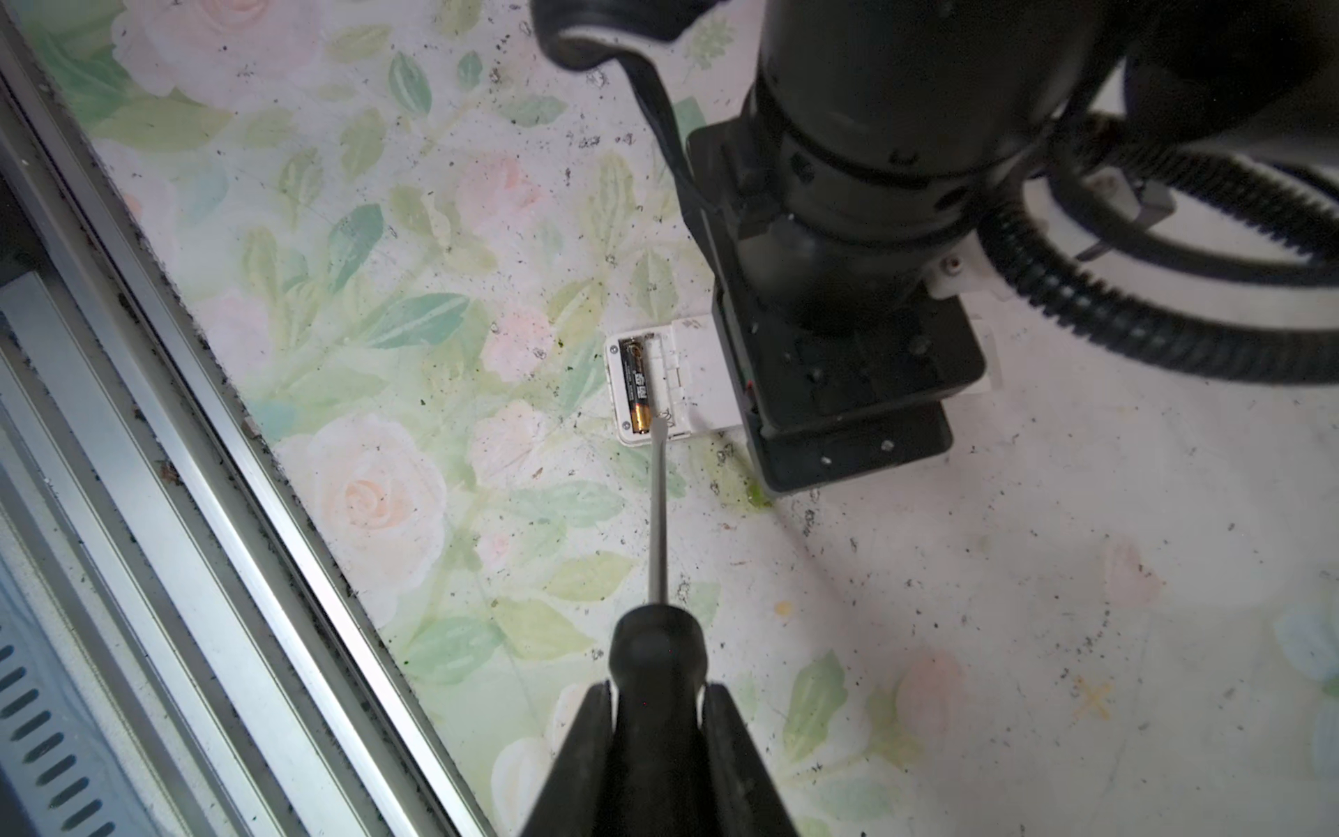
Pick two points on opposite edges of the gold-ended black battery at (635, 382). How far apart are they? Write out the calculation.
Actual size: about 4.3 cm
Opposite edges: (630, 338), (642, 432)
Size in pixels = sqrt((642 - 630)^2 + (432 - 338)^2) = 95 px
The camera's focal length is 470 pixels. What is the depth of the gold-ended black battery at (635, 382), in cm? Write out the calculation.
Depth = focal length * actual size / size in pixels = 470 * 4.3 / 95 = 21.3 cm
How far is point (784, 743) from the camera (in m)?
0.234
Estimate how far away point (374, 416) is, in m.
0.234
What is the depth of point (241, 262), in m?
0.237
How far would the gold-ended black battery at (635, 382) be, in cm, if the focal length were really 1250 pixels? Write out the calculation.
Depth = focal length * actual size / size in pixels = 1250 * 4.3 / 95 = 56.6 cm
